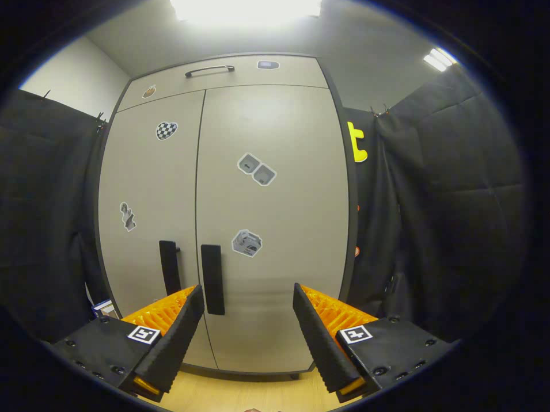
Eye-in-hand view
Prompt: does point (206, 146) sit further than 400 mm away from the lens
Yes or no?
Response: No

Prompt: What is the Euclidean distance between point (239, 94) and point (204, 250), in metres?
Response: 0.320 m

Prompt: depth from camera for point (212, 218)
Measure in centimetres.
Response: 27.4 cm

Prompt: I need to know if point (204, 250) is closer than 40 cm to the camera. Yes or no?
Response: Yes

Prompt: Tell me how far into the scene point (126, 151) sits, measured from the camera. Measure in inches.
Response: 10.7 in

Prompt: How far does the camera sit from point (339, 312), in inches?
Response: 3.8 in

